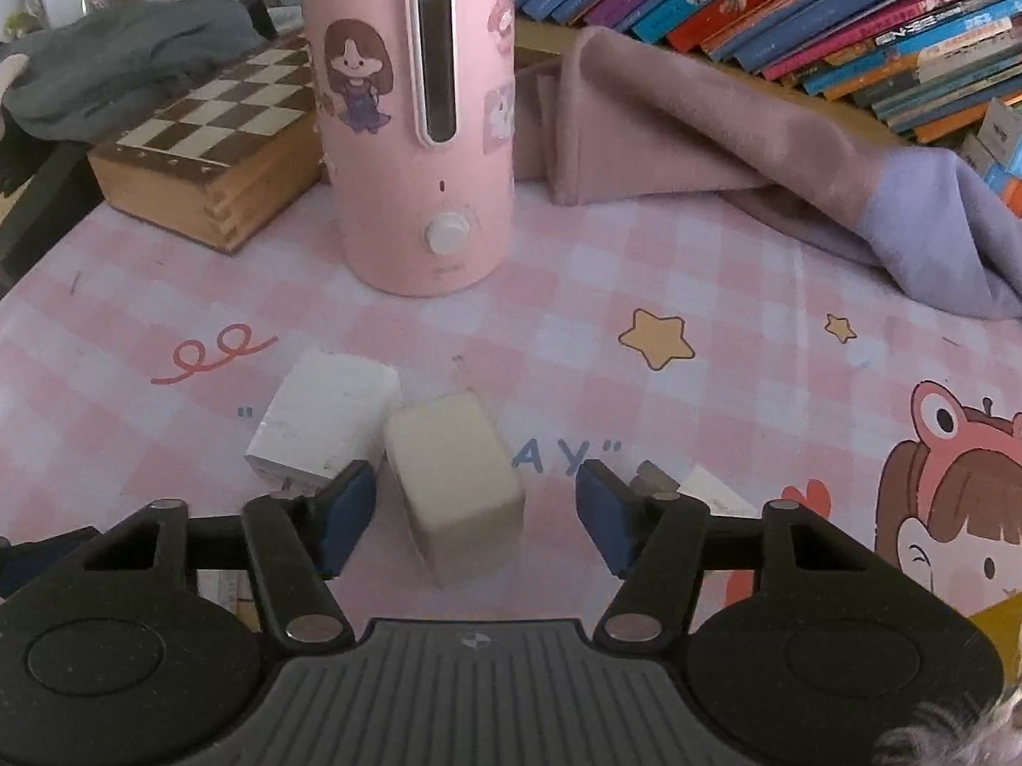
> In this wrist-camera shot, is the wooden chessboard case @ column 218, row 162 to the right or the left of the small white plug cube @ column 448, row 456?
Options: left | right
left
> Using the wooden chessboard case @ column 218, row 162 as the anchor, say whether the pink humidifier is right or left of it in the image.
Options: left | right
right
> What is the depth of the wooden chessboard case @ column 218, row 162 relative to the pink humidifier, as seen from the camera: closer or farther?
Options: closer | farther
farther
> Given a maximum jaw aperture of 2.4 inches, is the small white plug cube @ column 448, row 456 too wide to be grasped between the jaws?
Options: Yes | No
No
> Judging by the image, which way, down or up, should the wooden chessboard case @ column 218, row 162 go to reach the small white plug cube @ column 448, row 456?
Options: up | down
down
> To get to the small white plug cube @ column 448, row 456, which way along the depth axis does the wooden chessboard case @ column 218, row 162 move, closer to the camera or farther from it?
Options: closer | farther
closer
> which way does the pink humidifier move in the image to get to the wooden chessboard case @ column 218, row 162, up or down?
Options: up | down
down
